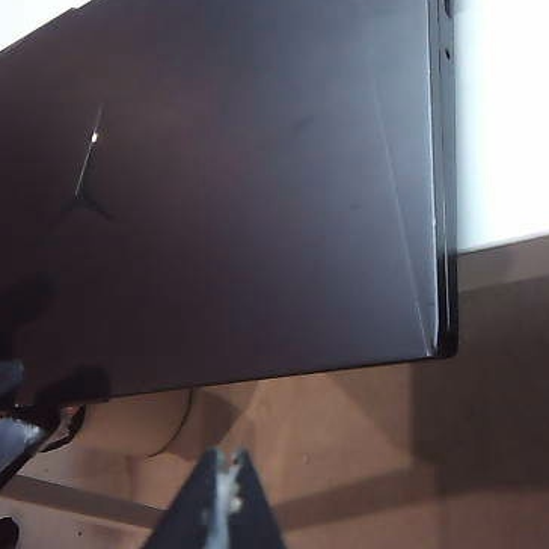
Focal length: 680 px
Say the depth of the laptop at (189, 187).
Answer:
~0.271 meters.
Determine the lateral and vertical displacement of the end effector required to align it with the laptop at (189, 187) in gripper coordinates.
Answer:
Left: 0.033 meters / down: 0.061 meters.
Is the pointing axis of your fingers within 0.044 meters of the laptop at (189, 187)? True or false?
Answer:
False.
